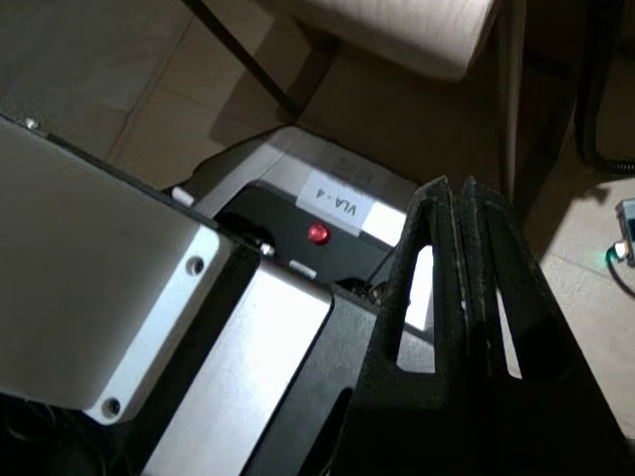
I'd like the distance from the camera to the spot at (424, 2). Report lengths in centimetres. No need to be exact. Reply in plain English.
The camera is 26 cm from the spot at (424, 2).

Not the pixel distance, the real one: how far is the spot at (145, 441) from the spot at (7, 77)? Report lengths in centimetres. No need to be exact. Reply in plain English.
139 cm or so.

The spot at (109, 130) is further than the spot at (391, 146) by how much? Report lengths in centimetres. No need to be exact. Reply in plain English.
Roughly 22 cm.

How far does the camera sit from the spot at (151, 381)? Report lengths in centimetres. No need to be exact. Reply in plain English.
Around 38 cm.

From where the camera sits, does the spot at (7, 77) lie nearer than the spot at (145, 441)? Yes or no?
no

